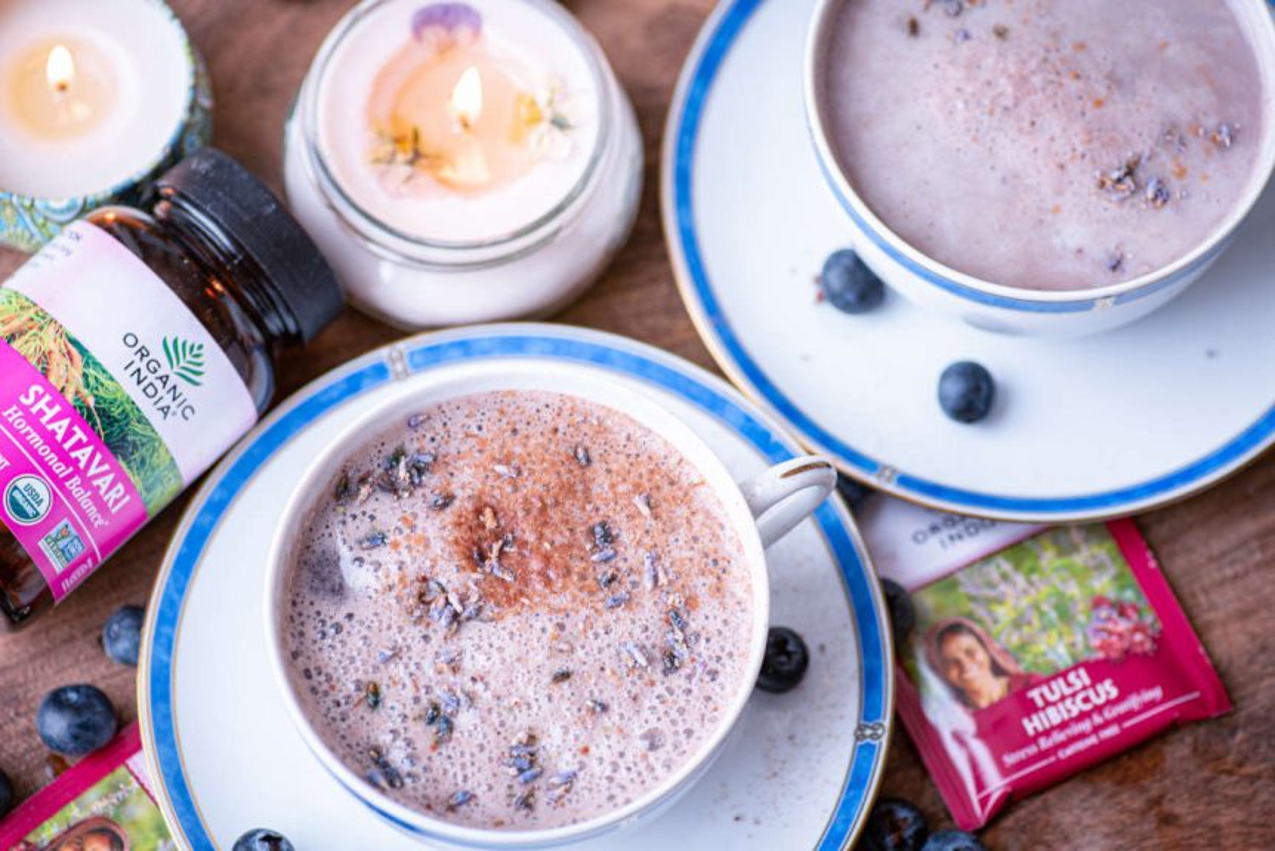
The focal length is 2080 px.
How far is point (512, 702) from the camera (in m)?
0.350
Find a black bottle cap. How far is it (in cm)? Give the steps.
Location: (261, 236)
Opposite edges: (190, 156), (335, 317)
Size in the image = sqrt((335 - 190)**2 + (317 - 156)**2) = 217 px
Actual size ~ 4.0 cm
Depth = focal length * actual size / size in the image = 2080 * 4.0 / 217 = 38.3 cm
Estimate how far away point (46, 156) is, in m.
0.412
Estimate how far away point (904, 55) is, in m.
0.387
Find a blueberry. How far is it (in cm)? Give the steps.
Location: (76, 720)
Opposite edges: (36, 722), (114, 717)
Size in the image = sqrt((114 - 36)**2 + (722 - 717)**2) = 78 px
Actual size ~ 1.5 cm
Depth = focal length * actual size / size in the image = 2080 * 1.5 / 78 = 40.0 cm
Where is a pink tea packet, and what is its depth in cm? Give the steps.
Location: (1033, 648)
Opposite edges: (873, 560), (1219, 714)
Size in the image = sqrt((1219 - 873)**2 + (714 - 560)**2) = 379 px
Actual size ~ 7.5 cm
Depth = focal length * actual size / size in the image = 2080 * 7.5 / 379 = 41.2 cm
